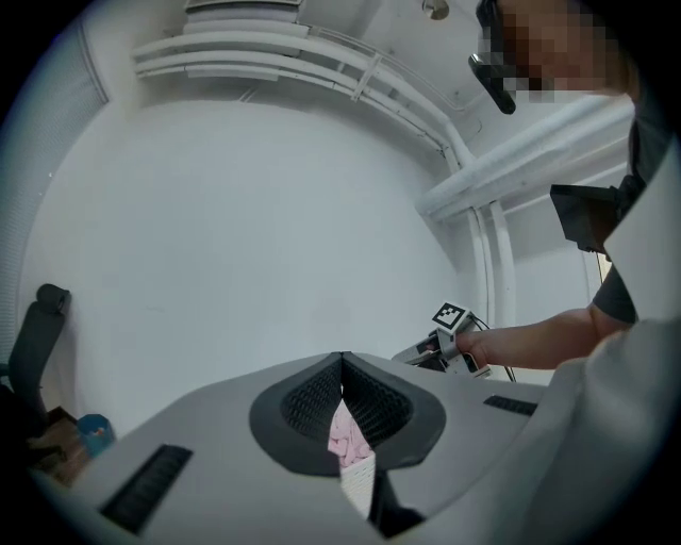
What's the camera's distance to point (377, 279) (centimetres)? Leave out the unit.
92.0
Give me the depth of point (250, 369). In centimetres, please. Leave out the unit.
59.5
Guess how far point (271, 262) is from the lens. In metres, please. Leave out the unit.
0.711
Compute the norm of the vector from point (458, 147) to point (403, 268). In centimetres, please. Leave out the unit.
99.8
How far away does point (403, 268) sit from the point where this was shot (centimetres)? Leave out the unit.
101.9
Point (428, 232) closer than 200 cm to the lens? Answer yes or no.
yes
